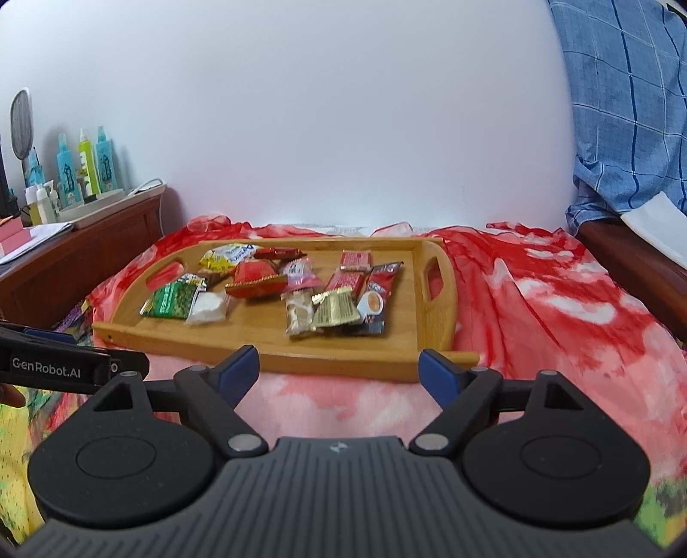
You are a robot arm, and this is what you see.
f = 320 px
What's the range from the camera to the spot at pixel (x=168, y=38)?
55.4 centimeters
For this image, determine the depth of the spot at pixel (x=385, y=111).
57.8 centimeters
Camera distance of the spot at pixel (x=545, y=293)?
32.0 centimeters
Roughly how far is the spot at pixel (x=545, y=293) from the spot at pixel (x=168, y=38) in the actual scene?
94.1 centimeters
How far into the scene is the spot at pixel (x=299, y=409), counting from the camera?
21.4 centimeters
Please report the distance between the lens and the spot at pixel (x=209, y=270).
42.3 centimeters
Which is nearer in depth, the spot at pixel (x=299, y=271) or the spot at pixel (x=294, y=98)?
the spot at pixel (x=299, y=271)
